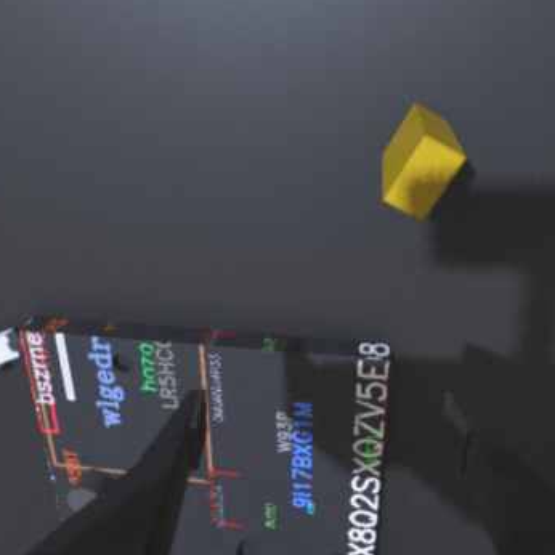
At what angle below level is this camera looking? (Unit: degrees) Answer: 62
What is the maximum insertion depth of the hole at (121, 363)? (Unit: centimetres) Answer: 0.4
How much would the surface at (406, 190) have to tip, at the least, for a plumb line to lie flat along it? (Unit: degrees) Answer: 89
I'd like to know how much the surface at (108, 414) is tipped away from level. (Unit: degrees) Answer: 0
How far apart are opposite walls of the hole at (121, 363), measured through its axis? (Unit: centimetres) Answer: 0.9
